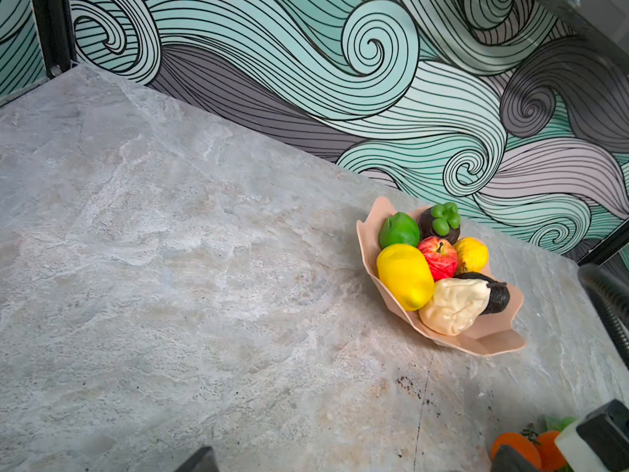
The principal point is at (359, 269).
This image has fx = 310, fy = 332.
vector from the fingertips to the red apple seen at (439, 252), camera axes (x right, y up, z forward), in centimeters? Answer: (11.5, 8.6, 32.3)
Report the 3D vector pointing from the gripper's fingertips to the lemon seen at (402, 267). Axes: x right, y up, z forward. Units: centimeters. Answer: (5.4, 6.4, 25.2)
